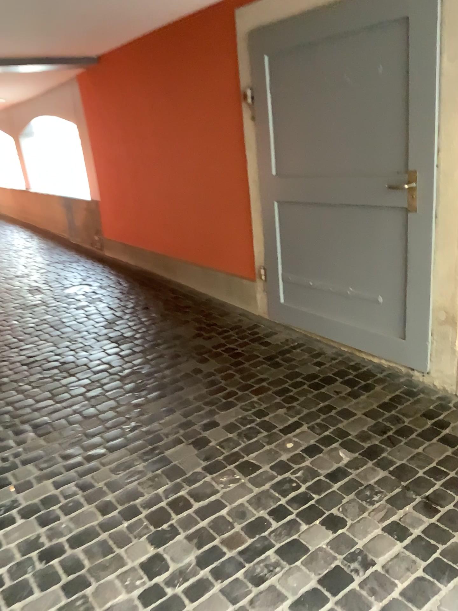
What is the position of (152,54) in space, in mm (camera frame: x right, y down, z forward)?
(-618, -1988, 4082)

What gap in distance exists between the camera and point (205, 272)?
14.1 ft

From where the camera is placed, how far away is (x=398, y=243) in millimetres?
2621

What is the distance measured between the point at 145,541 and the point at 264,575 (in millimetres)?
450

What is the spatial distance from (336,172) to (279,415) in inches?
53.6

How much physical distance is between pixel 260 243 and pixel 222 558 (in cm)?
226

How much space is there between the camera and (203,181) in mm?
3990

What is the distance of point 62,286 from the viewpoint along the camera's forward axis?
4910mm

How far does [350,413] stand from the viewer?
250 cm

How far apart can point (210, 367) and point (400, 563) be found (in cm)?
163

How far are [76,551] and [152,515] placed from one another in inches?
11.5

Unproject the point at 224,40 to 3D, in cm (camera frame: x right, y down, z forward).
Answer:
(-4, -172, 334)

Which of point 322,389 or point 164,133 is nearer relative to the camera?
point 322,389

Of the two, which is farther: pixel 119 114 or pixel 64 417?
pixel 119 114

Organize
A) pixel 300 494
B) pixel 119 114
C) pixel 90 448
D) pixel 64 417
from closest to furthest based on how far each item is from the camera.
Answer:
pixel 300 494
pixel 90 448
pixel 64 417
pixel 119 114

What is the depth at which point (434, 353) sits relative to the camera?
2.63m

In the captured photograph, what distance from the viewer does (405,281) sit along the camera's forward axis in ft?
8.63

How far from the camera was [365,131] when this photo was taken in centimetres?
260

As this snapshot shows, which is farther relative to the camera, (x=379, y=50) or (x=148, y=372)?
(x=148, y=372)

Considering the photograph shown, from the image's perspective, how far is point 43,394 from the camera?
9.56 ft

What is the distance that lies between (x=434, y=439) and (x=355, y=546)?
2.43 feet

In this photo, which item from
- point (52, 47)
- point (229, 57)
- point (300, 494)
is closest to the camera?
point (300, 494)

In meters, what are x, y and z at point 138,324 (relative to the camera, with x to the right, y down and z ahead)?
(-0.68, 0.16, 3.81)
